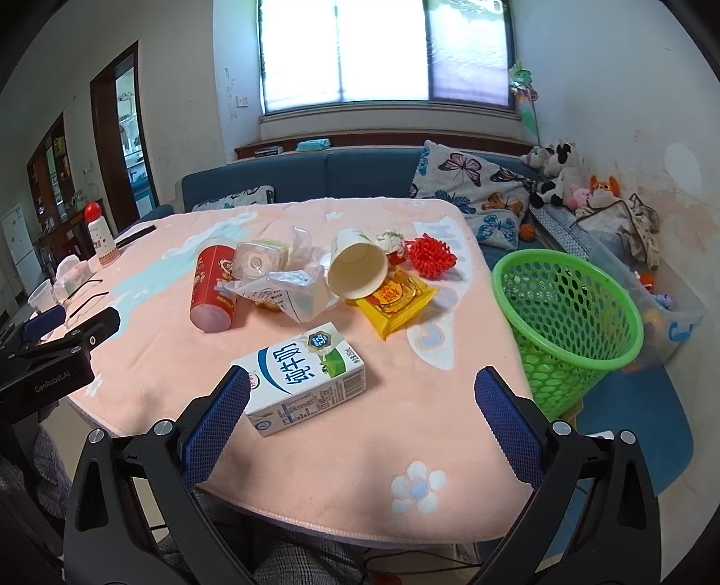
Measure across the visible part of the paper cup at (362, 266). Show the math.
Real size ~ 6.9 cm
Edges: (330, 261), (387, 270)
Apparent size = sqrt((387 - 330)**2 + (270 - 261)**2) = 58 px
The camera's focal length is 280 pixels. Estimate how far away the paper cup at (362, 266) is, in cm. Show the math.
Distance = focal length * real size / apparent size = 280 * 6.9 / 58 = 33.3 cm
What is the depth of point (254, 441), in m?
0.203
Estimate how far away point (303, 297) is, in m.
0.268
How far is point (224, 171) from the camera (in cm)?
143.6
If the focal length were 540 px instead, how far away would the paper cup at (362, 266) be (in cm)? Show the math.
Distance = focal length * real size / apparent size = 540 * 6.9 / 58 = 64.2 cm
